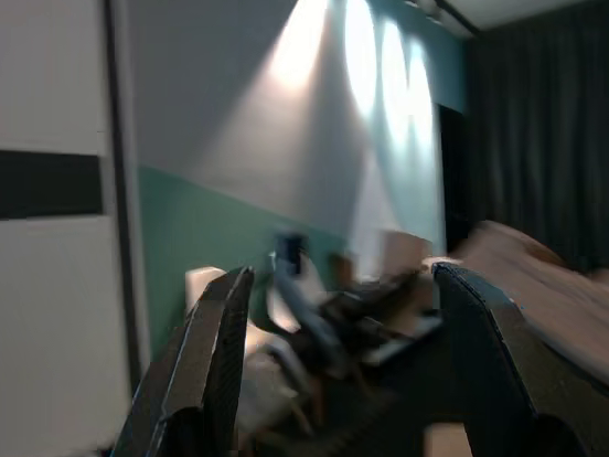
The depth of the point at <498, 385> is 76mm.
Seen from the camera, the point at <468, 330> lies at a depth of 90mm.
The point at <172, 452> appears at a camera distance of 65mm.
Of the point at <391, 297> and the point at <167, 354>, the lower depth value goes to the point at <167, 354>.
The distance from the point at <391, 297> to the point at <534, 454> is 246mm.
